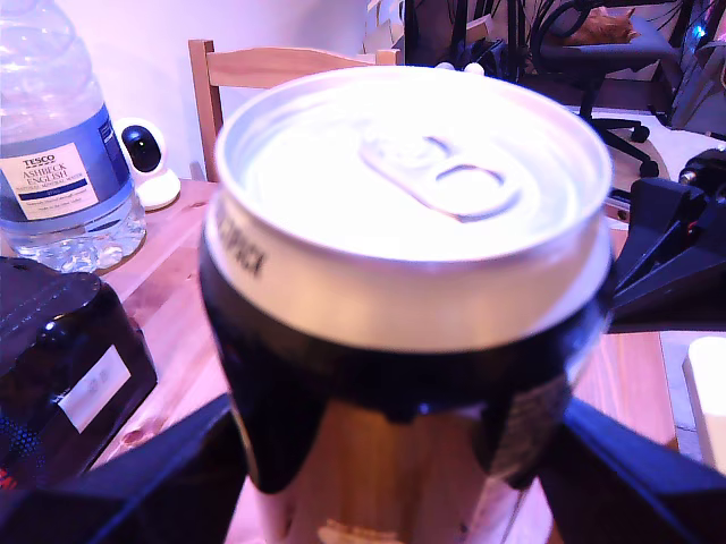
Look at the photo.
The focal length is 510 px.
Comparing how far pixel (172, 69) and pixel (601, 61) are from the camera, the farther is pixel (601, 61).
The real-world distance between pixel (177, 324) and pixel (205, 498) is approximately 47 cm.
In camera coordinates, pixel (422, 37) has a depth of 261 cm.
